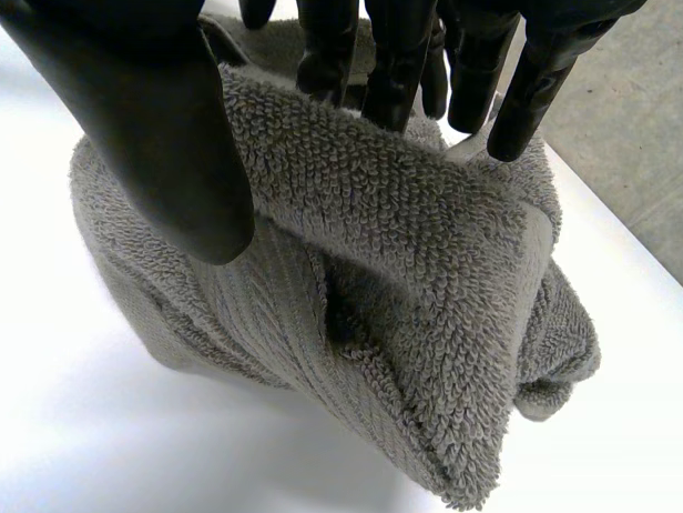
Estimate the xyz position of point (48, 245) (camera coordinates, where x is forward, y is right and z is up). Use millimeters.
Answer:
(257, -176, 6)

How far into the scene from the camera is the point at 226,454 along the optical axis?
0.22 meters

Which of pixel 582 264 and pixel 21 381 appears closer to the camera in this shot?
pixel 21 381

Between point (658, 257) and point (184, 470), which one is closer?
point (184, 470)

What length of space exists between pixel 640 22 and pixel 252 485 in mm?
812

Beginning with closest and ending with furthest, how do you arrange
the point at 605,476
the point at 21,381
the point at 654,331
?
the point at 21,381, the point at 605,476, the point at 654,331

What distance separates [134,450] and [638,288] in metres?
0.55

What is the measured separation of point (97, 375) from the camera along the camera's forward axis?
0.733 feet

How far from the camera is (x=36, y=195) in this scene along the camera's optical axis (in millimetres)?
274

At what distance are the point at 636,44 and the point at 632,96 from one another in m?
0.08

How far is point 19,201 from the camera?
0.27m

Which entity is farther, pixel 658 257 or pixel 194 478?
pixel 658 257

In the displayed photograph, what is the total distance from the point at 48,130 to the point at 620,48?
0.78 m

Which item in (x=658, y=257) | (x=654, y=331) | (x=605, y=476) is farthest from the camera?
(x=658, y=257)

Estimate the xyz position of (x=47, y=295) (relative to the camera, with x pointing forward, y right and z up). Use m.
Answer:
(0.239, -0.164, -0.022)

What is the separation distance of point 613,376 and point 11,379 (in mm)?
438

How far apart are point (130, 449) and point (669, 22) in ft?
2.73

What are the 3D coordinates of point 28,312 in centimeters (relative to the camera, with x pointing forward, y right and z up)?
(23.1, -16.9, -3.0)

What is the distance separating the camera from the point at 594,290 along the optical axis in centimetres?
46.6

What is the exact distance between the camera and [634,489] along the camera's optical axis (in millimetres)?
319

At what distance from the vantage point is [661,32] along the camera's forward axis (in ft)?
2.09

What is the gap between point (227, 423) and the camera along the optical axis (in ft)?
0.76

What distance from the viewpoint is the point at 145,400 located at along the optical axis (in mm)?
225
